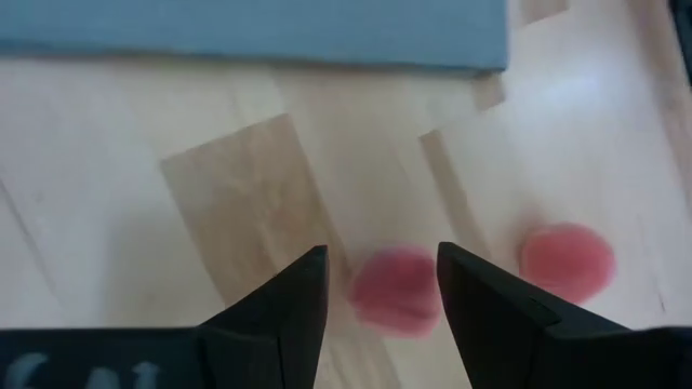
The point at (671, 71) — depth? No need to be exact.
about 0.16 m
Please report the distance between the lens and the point at (516, 218). No need to be exact.
about 0.15 m
Find the depth of the point at (164, 84). No need to be exact.
about 0.11 m
Range to the point at (74, 304)? No need to be exact.
about 0.11 m
Determine whether the point at (45, 183) or the point at (456, 40) is closer to the camera.
the point at (45, 183)
